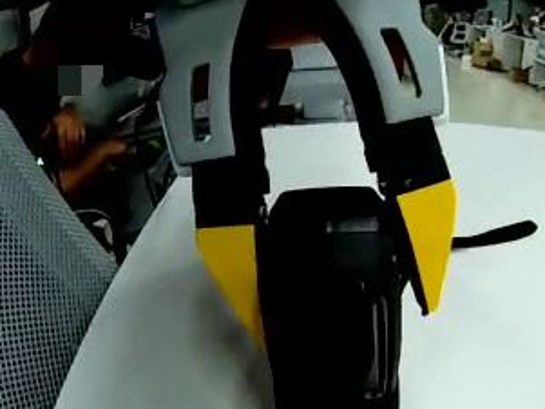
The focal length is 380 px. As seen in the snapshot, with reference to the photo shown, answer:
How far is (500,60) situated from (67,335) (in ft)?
15.704

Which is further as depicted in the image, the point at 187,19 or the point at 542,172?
the point at 542,172

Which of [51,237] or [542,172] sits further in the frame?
[542,172]

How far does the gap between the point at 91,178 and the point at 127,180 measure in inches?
6.84

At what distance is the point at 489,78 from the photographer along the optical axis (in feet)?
12.059

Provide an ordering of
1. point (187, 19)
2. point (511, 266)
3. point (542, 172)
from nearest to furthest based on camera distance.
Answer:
point (187, 19) < point (511, 266) < point (542, 172)

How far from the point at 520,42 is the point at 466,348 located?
4595mm

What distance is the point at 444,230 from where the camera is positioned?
0.122 m

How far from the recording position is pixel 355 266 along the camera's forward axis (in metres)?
0.106

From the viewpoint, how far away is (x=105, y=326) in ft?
0.674

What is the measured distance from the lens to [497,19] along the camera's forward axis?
408.0cm

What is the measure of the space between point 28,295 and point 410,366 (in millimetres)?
238

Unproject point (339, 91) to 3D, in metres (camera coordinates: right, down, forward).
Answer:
(0.172, -0.316, 1.017)

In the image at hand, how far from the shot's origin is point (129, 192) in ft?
3.469

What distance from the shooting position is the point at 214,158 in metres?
0.132

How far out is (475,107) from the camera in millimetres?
2797

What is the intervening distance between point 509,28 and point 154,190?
467.9cm

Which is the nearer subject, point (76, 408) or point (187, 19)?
point (187, 19)

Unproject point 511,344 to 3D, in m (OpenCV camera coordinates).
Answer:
(0.116, 0.067, 0.152)

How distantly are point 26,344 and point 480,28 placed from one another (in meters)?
5.106

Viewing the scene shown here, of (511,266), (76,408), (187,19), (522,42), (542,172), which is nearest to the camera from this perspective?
(187,19)

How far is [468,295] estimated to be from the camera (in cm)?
18.6

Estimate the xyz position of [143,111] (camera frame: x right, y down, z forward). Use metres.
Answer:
(-0.394, -0.289, 1.099)
